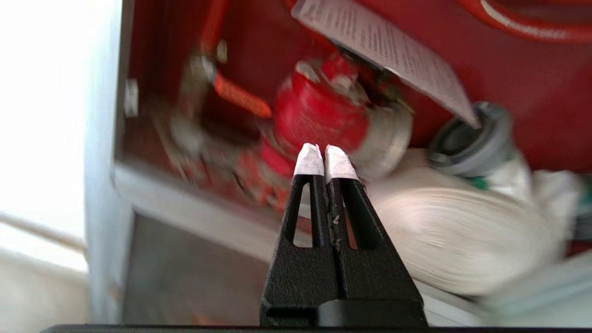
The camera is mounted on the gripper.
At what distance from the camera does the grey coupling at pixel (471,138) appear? ~37.1 cm
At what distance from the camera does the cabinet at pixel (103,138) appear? ~34.9 cm
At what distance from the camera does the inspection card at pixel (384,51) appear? ~27.8 cm
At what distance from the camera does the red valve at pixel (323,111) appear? ~33.5 cm
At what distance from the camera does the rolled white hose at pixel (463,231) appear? ~42.2 cm
